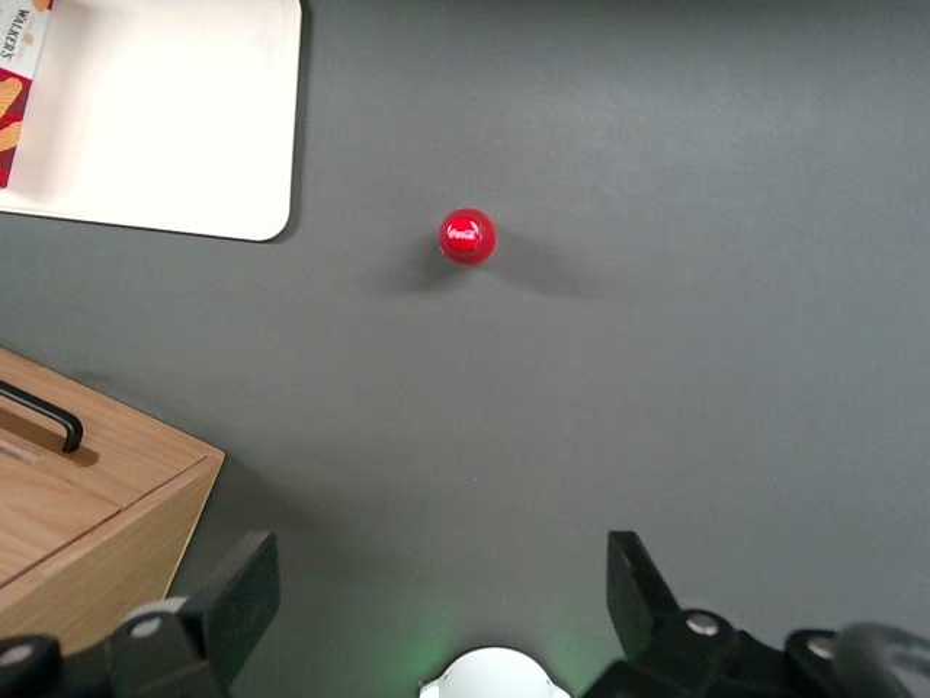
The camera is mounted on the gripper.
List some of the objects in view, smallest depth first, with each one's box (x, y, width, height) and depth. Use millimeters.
red bottle: [439, 208, 58, 58]; 458 mm
wooden box: [0, 349, 224, 304]; 467 mm
white tray: [0, 0, 301, 241]; 584 mm

